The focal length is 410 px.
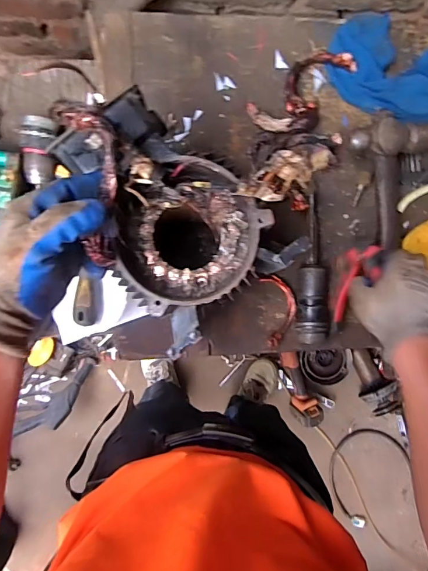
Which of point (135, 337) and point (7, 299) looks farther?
point (135, 337)

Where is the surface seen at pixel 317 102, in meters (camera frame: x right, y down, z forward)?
(0.150, -0.258, 0.585)

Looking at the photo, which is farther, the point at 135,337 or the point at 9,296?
the point at 135,337

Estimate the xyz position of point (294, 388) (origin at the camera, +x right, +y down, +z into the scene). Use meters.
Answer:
(0.255, 0.324, 1.242)

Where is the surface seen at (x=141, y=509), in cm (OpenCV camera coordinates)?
(-6.2, 19.4, 34.7)

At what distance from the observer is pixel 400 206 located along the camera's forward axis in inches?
22.65

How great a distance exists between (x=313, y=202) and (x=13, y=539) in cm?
125.9

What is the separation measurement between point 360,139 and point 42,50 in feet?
2.50

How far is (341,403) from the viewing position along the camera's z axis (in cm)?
127.1

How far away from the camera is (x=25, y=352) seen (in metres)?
0.35

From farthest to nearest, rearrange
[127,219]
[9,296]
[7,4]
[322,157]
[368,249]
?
1. [7,4]
2. [322,157]
3. [368,249]
4. [127,219]
5. [9,296]

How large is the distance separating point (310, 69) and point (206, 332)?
1.306 ft

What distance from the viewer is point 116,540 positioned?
0.31 m

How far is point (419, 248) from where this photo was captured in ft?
1.80

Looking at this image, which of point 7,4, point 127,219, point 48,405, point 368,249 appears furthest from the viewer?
point 48,405

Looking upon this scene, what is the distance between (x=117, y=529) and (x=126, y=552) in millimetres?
27

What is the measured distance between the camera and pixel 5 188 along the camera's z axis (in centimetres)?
53.4

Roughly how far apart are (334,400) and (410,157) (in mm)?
896

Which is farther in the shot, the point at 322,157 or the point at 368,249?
the point at 322,157

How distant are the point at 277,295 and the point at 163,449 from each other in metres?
0.25

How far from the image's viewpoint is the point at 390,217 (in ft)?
1.80

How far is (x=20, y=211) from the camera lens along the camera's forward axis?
33.2cm

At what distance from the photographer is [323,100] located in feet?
1.92
